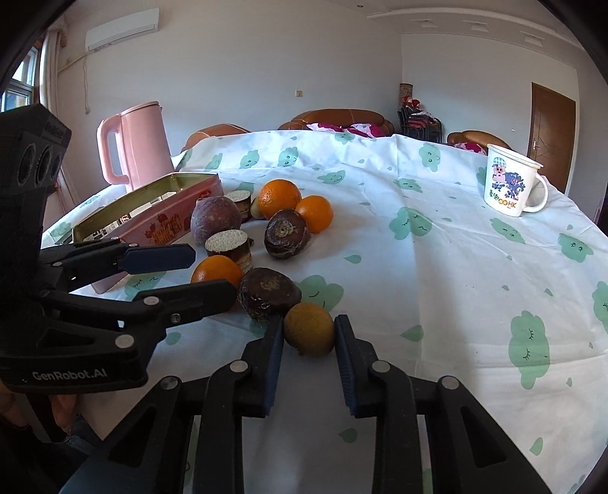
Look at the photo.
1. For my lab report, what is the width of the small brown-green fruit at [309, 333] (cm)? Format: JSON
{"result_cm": 2.4}
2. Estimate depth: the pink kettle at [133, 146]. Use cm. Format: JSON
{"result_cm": 36.7}
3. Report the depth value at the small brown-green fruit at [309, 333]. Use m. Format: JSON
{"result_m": 0.103}
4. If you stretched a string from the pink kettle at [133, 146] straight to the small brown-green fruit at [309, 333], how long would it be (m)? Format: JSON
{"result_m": 0.553}
